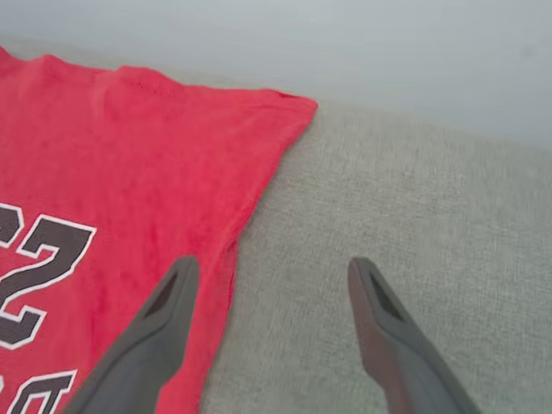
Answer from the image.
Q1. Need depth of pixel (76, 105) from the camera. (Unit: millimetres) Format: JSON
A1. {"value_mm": 301}

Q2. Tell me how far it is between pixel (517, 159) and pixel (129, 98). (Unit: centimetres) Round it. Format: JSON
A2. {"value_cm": 30}

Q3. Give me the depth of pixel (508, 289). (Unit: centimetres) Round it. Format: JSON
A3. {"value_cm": 22}

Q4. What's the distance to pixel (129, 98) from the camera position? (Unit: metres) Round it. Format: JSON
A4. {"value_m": 0.30}

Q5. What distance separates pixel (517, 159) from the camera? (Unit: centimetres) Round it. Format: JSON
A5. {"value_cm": 27}

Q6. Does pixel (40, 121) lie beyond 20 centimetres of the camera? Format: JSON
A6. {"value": true}

